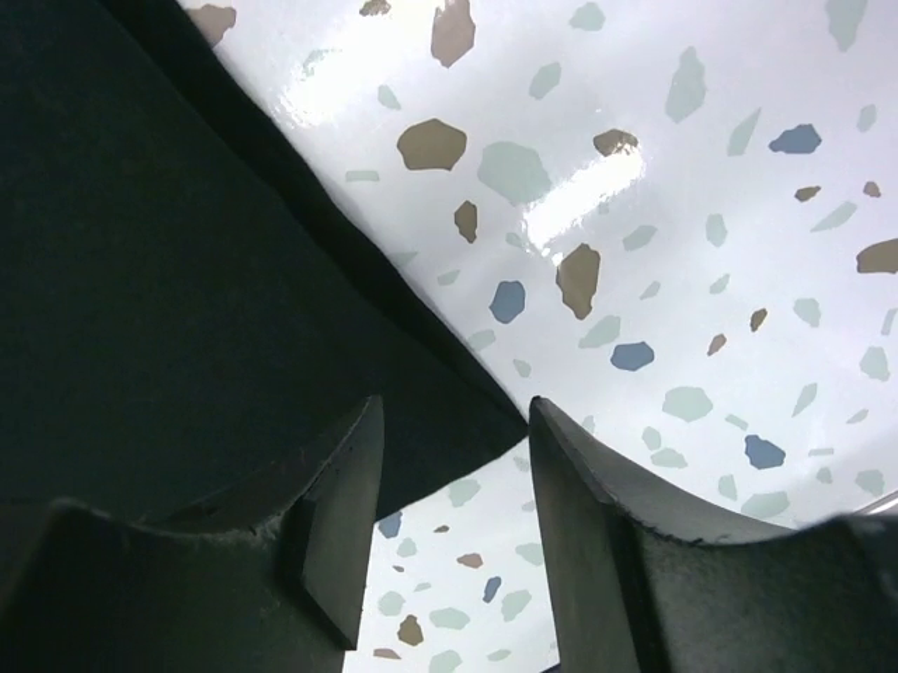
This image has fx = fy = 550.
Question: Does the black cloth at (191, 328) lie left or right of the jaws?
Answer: left

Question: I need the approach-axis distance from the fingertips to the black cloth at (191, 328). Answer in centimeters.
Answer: 5 cm

